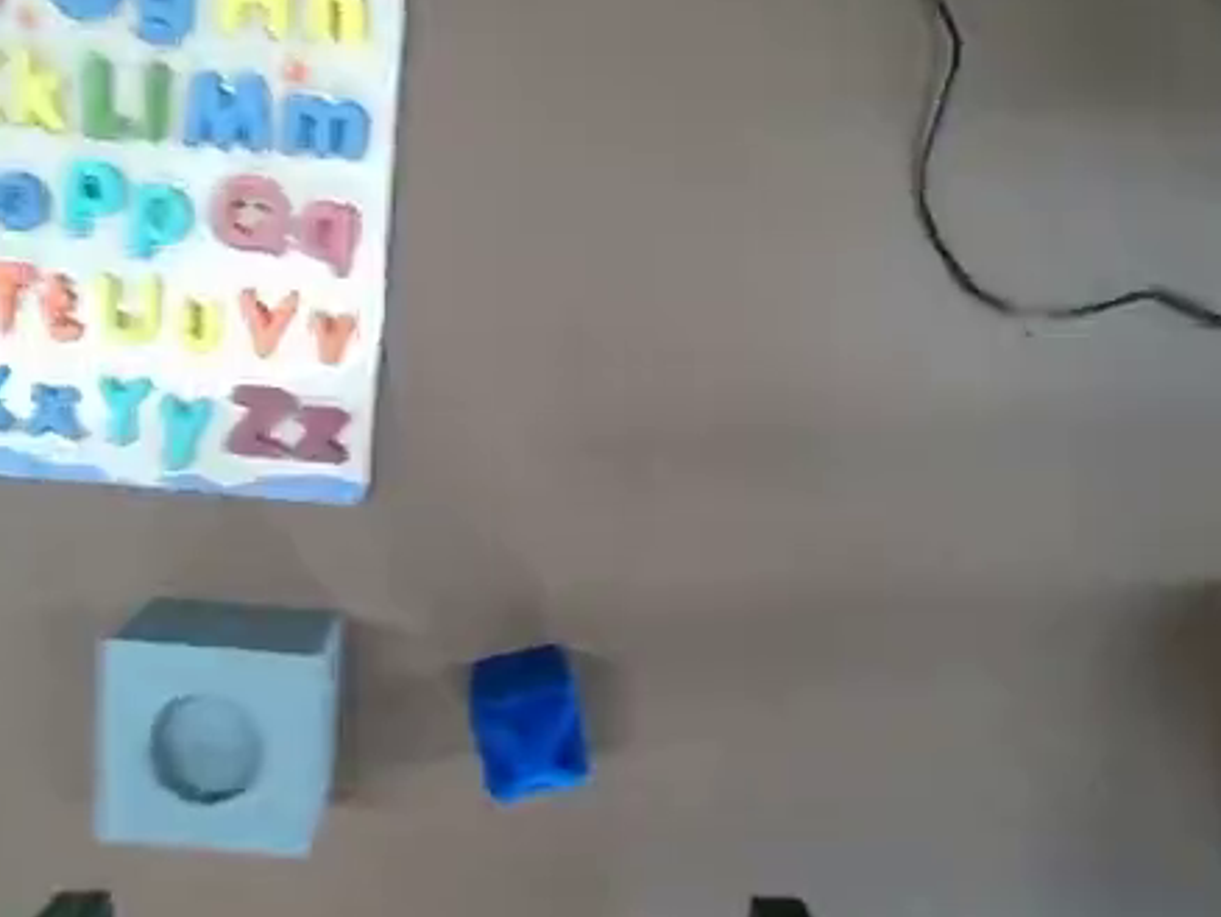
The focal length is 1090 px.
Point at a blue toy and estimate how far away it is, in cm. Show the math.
Position in the image: (531, 726)
Opposite edges: (471, 735), (583, 712)
Apparent span = √((583 - 471)² + (735 - 712)²) = 114 px
True span ≈ 4.9 cm
Distance from the camera = focal length · true span / apparent span = 1090 · 4.9 / 114 = 46.9 cm
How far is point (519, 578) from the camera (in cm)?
52.4
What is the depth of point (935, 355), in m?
0.508
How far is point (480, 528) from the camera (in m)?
0.520
